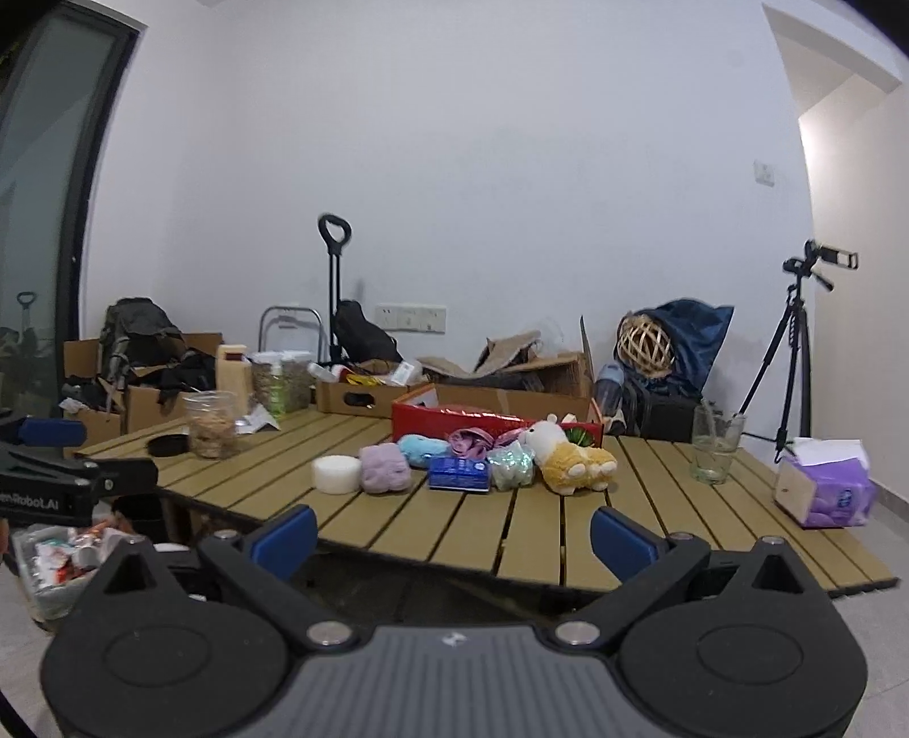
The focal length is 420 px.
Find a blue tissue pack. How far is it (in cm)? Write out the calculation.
Location: (458, 472)
Edge pixels: (427, 473), (490, 476)
Apparent size = sqrt((490 - 427)^2 + (476 - 473)^2) = 63 px
Physical size: about 7.6 cm
Distance = focal length * physical size / apparent size = 420 * 7.6 / 63 = 50.7 cm
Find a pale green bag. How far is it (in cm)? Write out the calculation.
Location: (511, 465)
Edge pixels: (490, 470), (533, 460)
Apparent size = sqrt((533 - 490)^2 + (470 - 460)^2) = 44 px
Physical size: about 5.6 cm
Distance = focal length * physical size / apparent size = 420 * 5.6 / 44 = 53.5 cm
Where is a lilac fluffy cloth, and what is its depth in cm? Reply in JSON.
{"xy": [387, 466], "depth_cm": 47.6}
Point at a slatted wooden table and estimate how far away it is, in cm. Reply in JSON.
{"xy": [511, 540], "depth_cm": 39.5}
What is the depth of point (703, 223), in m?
1.16
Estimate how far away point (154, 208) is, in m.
1.53
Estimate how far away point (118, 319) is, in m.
1.32
